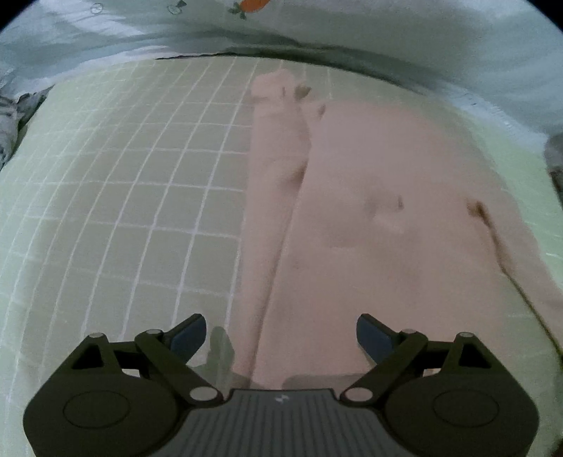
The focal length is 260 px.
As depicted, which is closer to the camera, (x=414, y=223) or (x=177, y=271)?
(x=177, y=271)

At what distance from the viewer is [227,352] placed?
0.164 meters

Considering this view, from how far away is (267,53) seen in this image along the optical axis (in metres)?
0.350

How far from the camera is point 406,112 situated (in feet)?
1.038

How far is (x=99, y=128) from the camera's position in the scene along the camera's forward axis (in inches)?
9.93

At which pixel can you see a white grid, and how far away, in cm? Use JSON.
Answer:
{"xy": [123, 196], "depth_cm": 21.0}

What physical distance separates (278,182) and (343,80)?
0.834ft

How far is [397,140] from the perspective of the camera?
280 mm

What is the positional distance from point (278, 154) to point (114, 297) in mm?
197

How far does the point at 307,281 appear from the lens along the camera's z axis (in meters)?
0.176

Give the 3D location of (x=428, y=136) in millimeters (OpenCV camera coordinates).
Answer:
(206, -167, 297)

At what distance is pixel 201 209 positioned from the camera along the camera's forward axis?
8.27 inches

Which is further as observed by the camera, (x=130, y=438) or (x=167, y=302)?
(x=167, y=302)

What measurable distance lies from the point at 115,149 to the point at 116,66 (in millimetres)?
298

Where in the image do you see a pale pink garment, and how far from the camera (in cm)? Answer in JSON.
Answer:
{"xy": [387, 225], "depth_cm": 20.9}

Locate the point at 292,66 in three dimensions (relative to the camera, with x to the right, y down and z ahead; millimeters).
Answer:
(18, -301, 339)

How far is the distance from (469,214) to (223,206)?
0.267m

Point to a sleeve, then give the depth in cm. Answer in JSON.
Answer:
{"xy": [271, 183], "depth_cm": 22.7}

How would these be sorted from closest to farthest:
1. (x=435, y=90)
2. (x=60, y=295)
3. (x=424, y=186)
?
(x=60, y=295), (x=424, y=186), (x=435, y=90)

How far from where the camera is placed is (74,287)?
168mm
